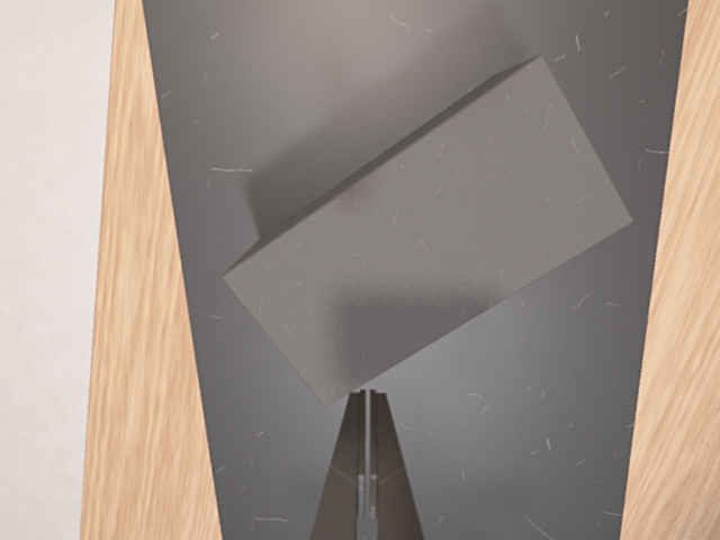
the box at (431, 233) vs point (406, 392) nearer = the box at (431, 233)
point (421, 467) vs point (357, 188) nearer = point (357, 188)
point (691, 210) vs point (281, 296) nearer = point (281, 296)
